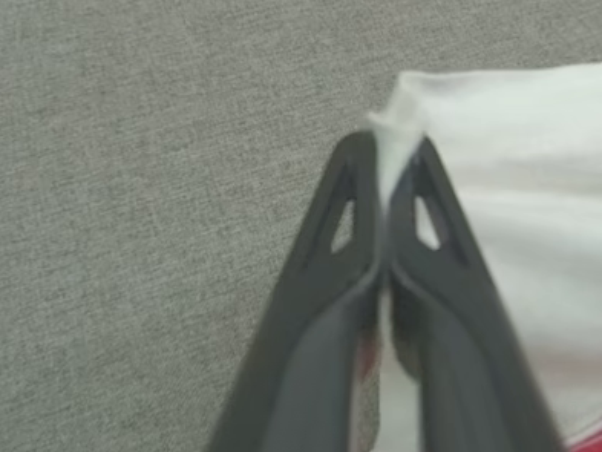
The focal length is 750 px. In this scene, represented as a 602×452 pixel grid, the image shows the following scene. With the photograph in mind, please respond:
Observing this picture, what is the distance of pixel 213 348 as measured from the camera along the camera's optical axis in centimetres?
20.1

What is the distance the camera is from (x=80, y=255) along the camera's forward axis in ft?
0.693

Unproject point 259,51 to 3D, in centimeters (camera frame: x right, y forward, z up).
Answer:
(-1.4, 23.8, 5.6)

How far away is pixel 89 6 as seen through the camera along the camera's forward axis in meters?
0.247

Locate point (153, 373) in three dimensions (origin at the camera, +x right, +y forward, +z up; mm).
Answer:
(-37, 200, -36)

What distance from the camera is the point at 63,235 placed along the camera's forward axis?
0.700 feet

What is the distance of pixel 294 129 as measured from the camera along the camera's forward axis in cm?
22.5

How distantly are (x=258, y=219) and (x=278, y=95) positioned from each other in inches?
1.64

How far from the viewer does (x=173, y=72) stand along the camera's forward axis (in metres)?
0.234

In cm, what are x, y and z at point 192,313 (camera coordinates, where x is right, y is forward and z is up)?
(-2.8, 20.5, -2.2)

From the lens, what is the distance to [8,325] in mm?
204

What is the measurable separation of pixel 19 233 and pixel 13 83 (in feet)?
0.169

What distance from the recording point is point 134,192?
0.715ft

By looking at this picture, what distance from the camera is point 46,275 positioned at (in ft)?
0.685
